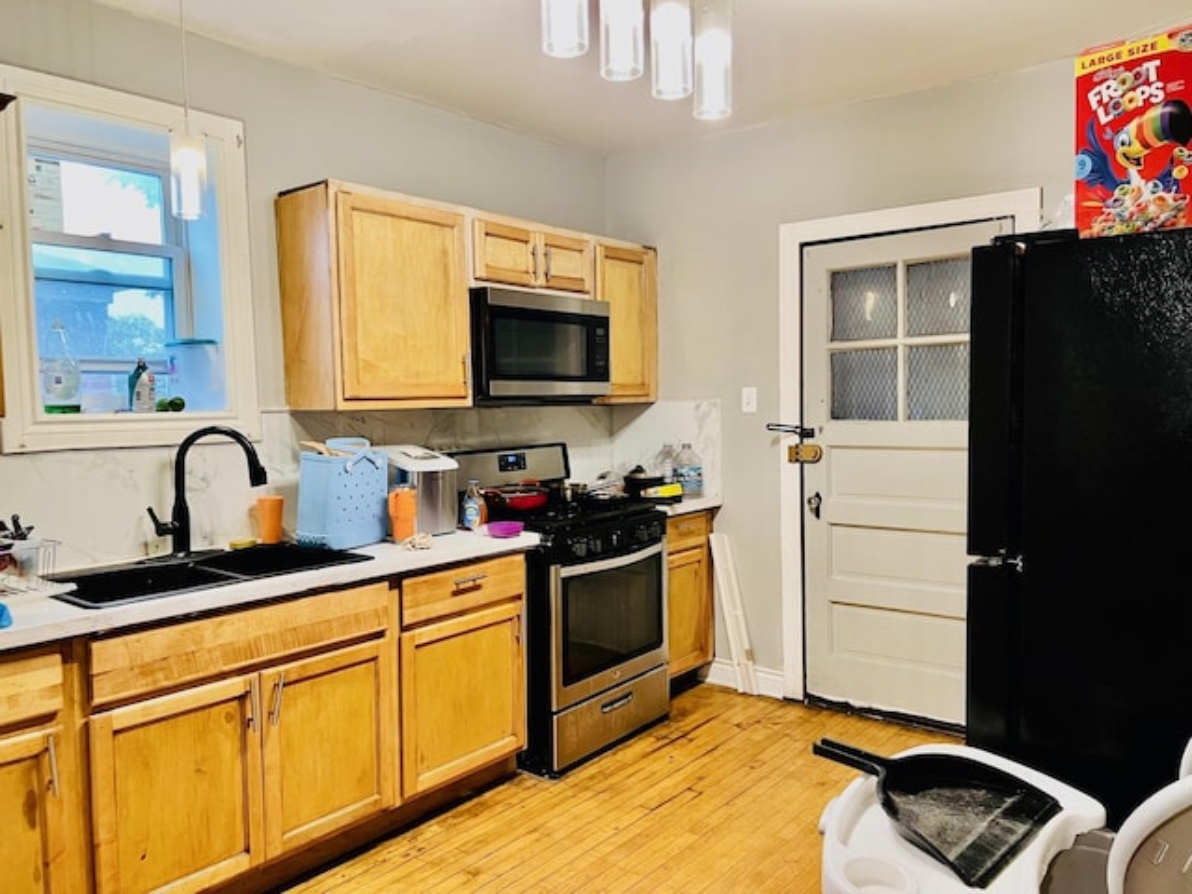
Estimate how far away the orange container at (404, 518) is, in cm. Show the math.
Edge pixels: (402, 485), (402, 543)
Real size ≈ 19.0 cm
Size in the image = 543 - 485 = 58 px
Focal length ≈ 880 px
Distance = focal length · real size / size in the image = 880 · 19.0 / 58 = 288.3 cm
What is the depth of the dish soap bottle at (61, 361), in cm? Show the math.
Edge pixels: (59, 321), (61, 413)
Real size ≈ 26.6 cm
Size in the image = √((61 - 59)² + (413 - 321)²) = 92 px
Distance = focal length · real size / size in the image = 880 · 26.6 / 92 = 254.4 cm
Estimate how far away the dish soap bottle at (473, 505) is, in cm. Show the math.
Edge pixels: (474, 480), (474, 530)
Real size ≈ 18.6 cm
Size in the image = 530 - 480 = 50 px
Distance = focal length · real size / size in the image = 880 · 18.6 / 50 = 327.4 cm
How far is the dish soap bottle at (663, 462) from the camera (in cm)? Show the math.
Edge pixels: (665, 443), (663, 482)
Real size ≈ 18.7 cm
Size in the image = √((665 - 663)² + (482 - 443)²) = 39 px
Distance = focal length · real size / size in the image = 880 · 18.7 / 39 = 421.9 cm
